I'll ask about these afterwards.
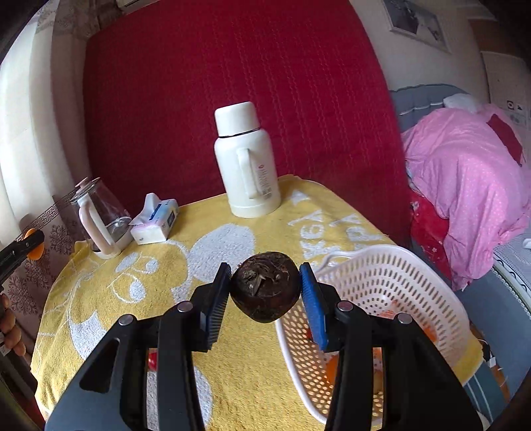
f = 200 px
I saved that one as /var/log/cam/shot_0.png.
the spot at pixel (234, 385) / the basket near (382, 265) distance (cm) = 21.7
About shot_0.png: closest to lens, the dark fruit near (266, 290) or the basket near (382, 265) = dark fruit
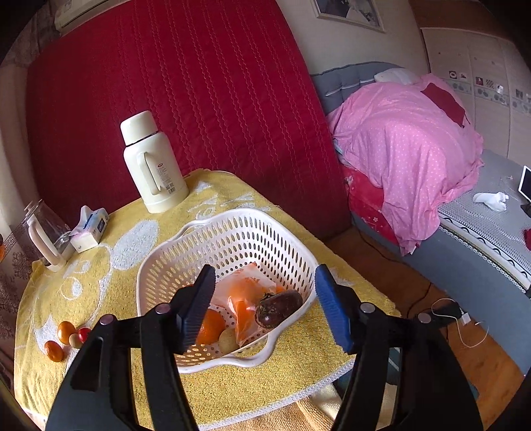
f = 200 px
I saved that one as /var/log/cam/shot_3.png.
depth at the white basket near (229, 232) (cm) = 25.6
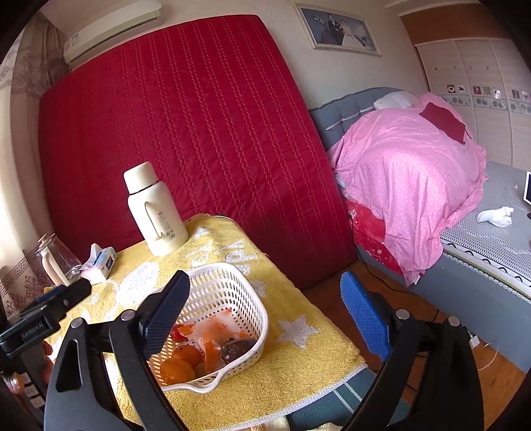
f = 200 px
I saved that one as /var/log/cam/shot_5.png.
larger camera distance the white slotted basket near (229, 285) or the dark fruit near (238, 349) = white slotted basket
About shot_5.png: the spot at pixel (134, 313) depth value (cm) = 6.9
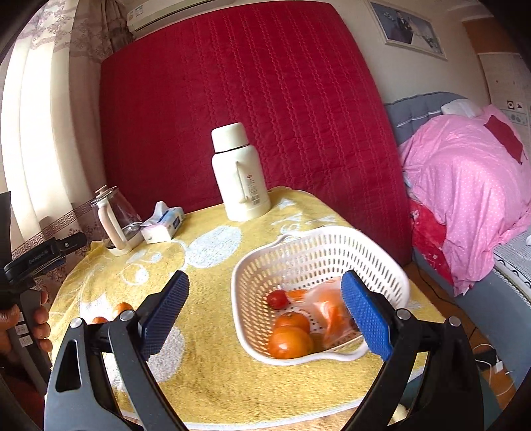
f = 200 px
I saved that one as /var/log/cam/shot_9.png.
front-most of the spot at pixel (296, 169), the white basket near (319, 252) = white basket near (319, 252)
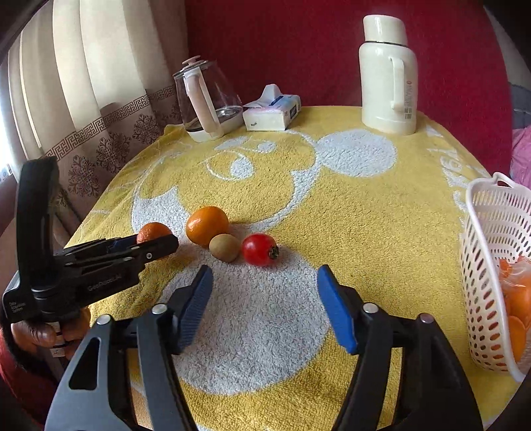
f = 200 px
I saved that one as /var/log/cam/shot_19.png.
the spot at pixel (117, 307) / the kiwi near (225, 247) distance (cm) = 14.1
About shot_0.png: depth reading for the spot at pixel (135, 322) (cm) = 6.3
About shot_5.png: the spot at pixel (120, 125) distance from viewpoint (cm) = 83.3
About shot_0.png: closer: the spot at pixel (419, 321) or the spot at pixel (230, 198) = spot at pixel (419, 321)
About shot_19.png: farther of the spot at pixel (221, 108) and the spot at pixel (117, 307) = spot at pixel (221, 108)
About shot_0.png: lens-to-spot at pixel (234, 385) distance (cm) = 16.5
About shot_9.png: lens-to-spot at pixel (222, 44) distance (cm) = 85.6
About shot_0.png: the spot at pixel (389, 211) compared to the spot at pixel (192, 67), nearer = spot at pixel (192, 67)
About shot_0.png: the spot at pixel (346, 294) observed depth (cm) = 21.5
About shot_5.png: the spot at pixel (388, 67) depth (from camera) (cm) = 162.0
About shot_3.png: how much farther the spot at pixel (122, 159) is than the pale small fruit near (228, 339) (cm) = 63.2
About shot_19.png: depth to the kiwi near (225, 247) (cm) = 17.6
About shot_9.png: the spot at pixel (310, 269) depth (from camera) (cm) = 27.3
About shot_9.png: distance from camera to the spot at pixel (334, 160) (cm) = 98.3
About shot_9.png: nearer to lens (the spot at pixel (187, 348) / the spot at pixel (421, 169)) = spot at pixel (187, 348)
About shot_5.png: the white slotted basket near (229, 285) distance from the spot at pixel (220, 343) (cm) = 9.7
